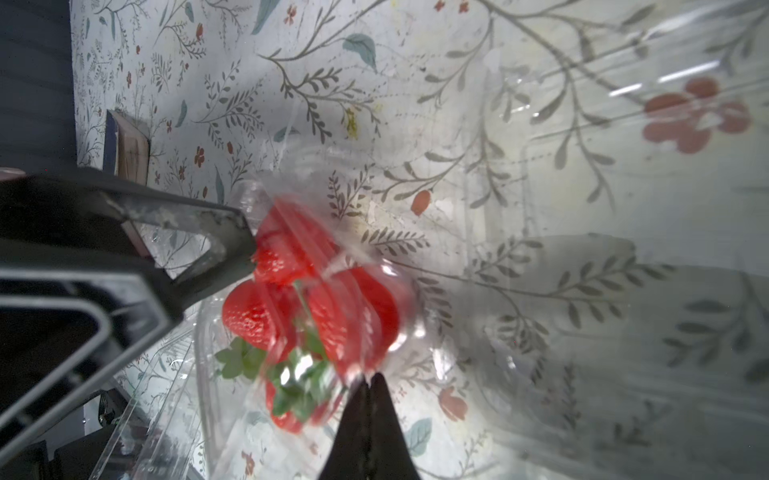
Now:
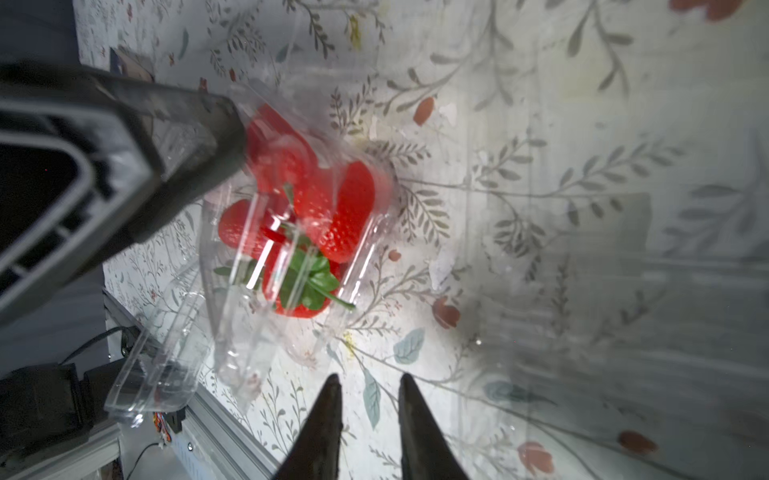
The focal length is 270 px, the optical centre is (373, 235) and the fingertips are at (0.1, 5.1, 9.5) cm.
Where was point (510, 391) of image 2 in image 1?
out of view
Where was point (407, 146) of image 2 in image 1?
[406, 234]
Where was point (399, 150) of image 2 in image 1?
[397, 236]
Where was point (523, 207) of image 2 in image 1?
[525, 305]
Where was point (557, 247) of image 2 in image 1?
[561, 347]
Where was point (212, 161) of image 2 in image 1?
[220, 266]
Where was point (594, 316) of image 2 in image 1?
[605, 420]
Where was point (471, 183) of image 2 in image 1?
[471, 276]
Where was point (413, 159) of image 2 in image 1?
[413, 246]
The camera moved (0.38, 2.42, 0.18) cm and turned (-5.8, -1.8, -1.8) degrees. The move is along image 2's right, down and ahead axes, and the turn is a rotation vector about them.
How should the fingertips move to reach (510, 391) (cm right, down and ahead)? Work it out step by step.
In image 1: out of view, so can't triangulate
Estimated depth ≈ 10.3 cm
Right of the camera ≈ 5.3 cm
Down from the camera ≈ 5.6 cm
Offset = (right, down, depth) − fingertips = (5.3, 5.6, 10.3) − (0.1, 5.1, 9.5) = (5.2, 0.5, 0.8) cm
Is that point where the fingertips would close? no
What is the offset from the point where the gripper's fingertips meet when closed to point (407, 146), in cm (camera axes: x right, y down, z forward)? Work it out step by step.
In image 1: (406, 234)
Lens distortion: small, but non-square pixels can throw off triangulation
Estimated depth ≈ 11.8 cm
Right of the camera ≈ 1.5 cm
Down from the camera ≈ -3.6 cm
Offset = (right, down, depth) − fingertips = (1.5, -3.6, 11.8) − (0.1, 5.1, 9.5) = (1.4, -8.7, 2.3) cm
Is that point where the fingertips would close? no
